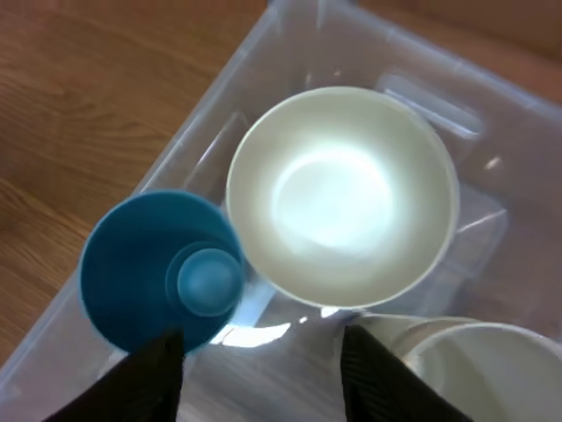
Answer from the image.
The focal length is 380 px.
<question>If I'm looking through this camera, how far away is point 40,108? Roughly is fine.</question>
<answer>around 418 mm</answer>
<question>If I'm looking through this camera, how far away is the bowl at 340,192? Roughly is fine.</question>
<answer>around 351 mm</answer>
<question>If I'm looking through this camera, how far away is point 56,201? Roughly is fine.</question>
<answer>around 393 mm</answer>
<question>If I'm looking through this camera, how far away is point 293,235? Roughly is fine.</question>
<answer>around 343 mm</answer>
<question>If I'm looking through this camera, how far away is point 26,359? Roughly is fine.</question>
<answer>around 357 mm</answer>
